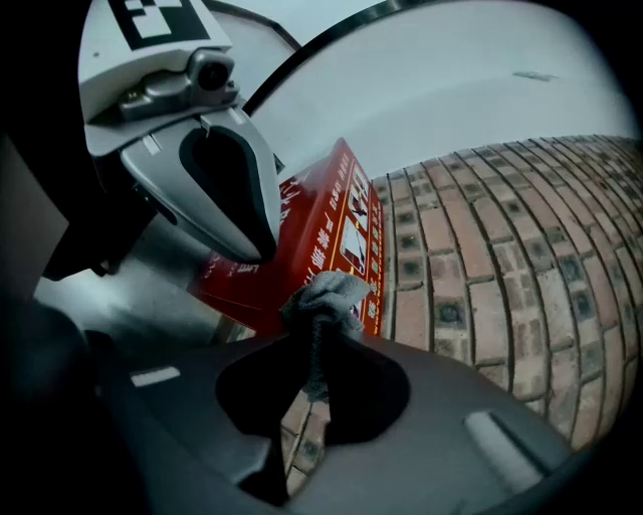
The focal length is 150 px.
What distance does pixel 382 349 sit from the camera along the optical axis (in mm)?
63

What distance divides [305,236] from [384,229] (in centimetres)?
28.2

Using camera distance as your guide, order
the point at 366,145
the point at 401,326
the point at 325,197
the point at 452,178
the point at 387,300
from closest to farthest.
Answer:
1. the point at 325,197
2. the point at 401,326
3. the point at 387,300
4. the point at 452,178
5. the point at 366,145

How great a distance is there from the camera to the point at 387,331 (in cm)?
22.2

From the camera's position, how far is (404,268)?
269 millimetres

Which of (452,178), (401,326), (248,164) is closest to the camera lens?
(248,164)

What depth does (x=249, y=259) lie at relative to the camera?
0.086 metres

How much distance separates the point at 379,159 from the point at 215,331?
89.6 cm

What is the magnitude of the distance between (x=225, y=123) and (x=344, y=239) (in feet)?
0.522

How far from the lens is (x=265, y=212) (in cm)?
9.1

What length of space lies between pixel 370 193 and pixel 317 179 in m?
0.183

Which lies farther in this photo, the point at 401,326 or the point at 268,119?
the point at 268,119

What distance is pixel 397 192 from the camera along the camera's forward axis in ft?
1.305

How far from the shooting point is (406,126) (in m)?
0.360

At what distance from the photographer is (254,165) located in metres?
0.088

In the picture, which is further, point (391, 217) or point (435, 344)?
point (391, 217)

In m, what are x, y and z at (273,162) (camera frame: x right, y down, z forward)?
(-0.033, -0.066, 0.101)

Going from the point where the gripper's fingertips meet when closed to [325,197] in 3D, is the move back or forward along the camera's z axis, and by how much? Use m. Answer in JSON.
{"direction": "forward", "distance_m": 0.058}

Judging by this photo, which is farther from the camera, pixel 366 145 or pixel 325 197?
pixel 366 145

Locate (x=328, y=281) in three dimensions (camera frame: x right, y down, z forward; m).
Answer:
(0.007, 0.023, 0.121)

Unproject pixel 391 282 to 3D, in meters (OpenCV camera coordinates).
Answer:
(0.138, 0.057, 0.270)

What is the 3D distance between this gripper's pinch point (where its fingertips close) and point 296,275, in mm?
38

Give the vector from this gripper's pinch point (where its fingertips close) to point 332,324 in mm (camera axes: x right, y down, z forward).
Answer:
(17, -1, -3)

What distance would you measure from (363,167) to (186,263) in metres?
0.752

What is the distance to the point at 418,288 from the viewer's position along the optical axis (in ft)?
0.758

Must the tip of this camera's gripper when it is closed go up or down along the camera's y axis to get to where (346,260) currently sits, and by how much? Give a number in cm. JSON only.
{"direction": "up", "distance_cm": 4.4}

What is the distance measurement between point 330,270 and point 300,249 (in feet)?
0.127
